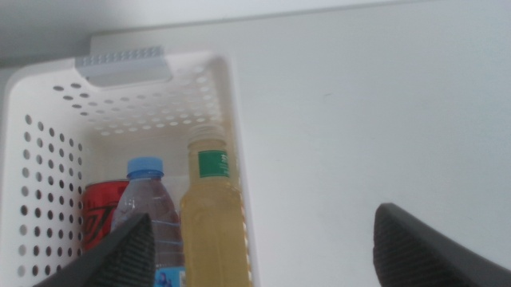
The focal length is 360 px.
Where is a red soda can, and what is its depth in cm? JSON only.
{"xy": [101, 215], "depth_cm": 33.9}
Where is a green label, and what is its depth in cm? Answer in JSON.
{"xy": [214, 163], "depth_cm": 34.2}
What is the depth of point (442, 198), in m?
0.395
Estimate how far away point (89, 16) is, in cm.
44.8
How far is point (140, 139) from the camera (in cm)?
41.8
